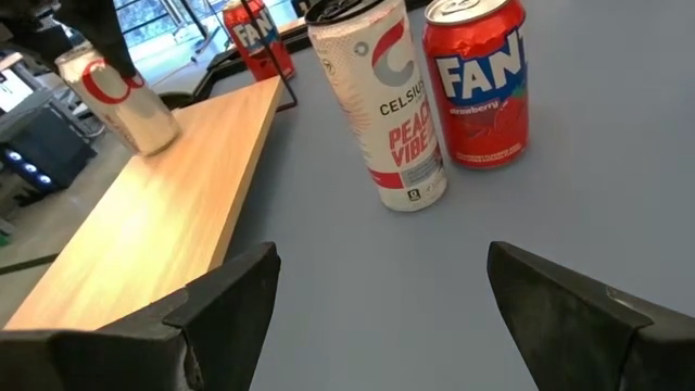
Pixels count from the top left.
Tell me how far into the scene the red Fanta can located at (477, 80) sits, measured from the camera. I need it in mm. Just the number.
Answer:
237
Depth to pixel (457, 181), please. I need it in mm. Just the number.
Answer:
304
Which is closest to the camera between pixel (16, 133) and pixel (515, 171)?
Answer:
pixel (515, 171)
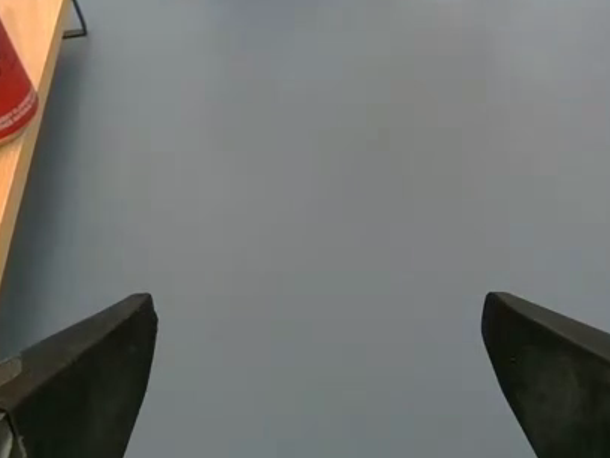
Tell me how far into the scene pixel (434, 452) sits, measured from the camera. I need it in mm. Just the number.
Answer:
207
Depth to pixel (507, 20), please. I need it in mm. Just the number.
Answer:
500
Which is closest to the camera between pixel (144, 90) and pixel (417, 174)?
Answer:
pixel (417, 174)
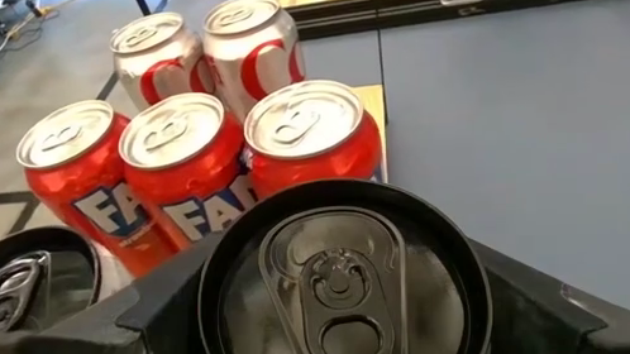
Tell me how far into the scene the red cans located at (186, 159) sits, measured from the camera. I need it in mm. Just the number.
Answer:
183
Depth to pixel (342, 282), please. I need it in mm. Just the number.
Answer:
78
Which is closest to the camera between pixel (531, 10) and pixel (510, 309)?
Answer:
pixel (510, 309)
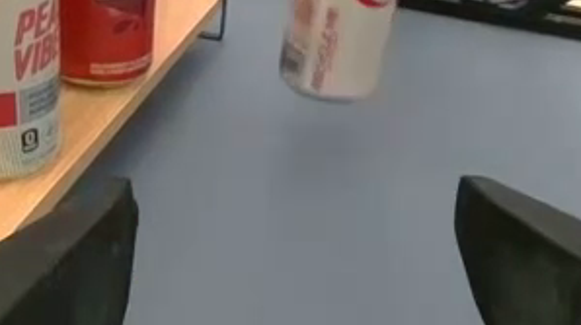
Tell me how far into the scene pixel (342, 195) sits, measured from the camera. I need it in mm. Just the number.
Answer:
414
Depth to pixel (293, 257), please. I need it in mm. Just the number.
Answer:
353
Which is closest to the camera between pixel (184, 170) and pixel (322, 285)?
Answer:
pixel (322, 285)
